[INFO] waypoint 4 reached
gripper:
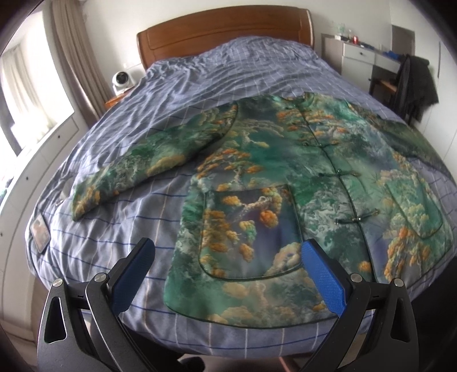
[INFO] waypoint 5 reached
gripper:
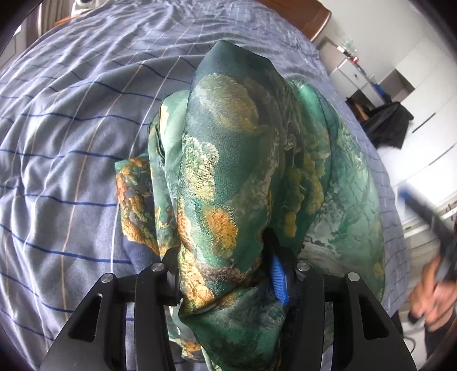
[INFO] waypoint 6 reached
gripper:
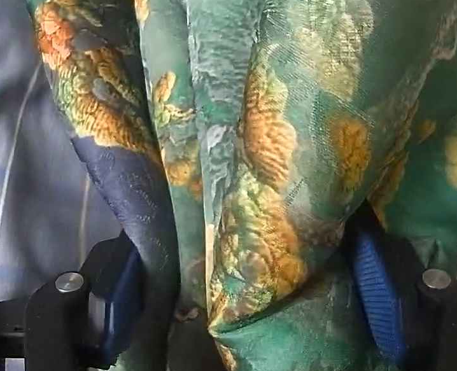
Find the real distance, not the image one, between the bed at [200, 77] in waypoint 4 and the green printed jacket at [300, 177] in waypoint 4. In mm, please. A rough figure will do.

985

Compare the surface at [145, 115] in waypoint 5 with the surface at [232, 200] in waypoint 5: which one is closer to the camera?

surface at [232, 200] in waypoint 5

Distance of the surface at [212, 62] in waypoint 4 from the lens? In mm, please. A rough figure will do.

1149

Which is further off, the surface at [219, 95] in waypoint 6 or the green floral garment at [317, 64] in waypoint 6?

surface at [219, 95] in waypoint 6

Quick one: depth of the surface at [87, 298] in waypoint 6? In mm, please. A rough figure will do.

78

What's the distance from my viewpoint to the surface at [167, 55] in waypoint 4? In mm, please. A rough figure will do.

1340

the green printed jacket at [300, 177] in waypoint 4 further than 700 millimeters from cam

no

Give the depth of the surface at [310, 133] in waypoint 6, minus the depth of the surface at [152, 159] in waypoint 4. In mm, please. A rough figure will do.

-285

